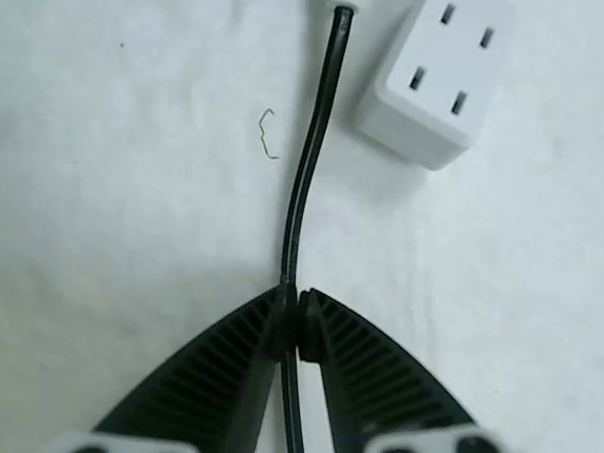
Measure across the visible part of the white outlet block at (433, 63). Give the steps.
True span ≈ 2.8 cm
Edge pixels: (393, 42), (493, 95)
Span in pixels = sqrt((493 - 393)^2 + (95 - 42)^2) = 113 px
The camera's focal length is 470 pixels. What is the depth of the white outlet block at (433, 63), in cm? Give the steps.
Distance = focal length * true span / span in pixels = 470 * 2.8 / 113 = 11.6 cm
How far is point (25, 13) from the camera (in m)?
0.124
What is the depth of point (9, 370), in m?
0.122
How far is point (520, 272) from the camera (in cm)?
14.6
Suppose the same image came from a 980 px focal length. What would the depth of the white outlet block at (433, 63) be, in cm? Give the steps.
Distance = focal length * true span / span in pixels = 980 * 2.8 / 113 = 24.3 cm
